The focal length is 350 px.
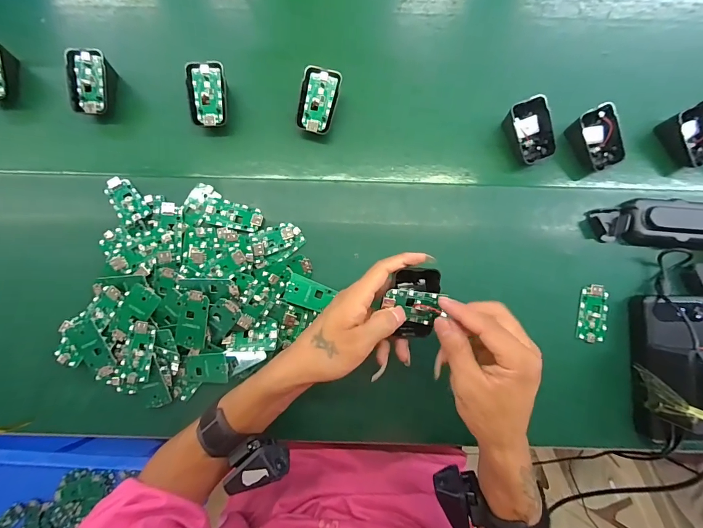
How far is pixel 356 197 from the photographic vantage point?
41.2 centimetres

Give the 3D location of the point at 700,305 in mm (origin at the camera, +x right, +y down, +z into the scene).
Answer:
(380, 45, 384)

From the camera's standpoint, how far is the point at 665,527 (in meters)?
0.641

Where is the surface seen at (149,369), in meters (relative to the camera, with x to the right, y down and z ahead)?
(-0.216, 0.113, 0.377)

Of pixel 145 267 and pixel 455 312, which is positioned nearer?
pixel 455 312

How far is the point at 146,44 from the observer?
1.496ft

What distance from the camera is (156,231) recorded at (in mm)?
393

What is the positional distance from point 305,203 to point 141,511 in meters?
0.331

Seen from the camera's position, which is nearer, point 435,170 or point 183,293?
point 183,293

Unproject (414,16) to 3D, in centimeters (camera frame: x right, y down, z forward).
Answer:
(8.3, -32.4, 46.2)

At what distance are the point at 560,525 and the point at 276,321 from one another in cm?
120.7

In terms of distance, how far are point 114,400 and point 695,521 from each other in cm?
86.8

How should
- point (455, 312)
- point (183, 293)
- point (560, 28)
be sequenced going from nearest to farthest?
1. point (455, 312)
2. point (183, 293)
3. point (560, 28)

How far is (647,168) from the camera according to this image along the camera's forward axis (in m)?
0.450

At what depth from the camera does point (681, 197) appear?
41.1cm

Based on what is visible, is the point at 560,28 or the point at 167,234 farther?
the point at 560,28

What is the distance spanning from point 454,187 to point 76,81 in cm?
45.7

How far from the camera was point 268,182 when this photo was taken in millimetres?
422

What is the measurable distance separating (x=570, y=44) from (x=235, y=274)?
509 mm

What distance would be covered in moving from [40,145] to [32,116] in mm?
64

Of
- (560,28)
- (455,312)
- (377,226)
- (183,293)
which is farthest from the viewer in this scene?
(560,28)

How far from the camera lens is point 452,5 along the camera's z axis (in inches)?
18.04

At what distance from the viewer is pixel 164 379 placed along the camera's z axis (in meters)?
0.386
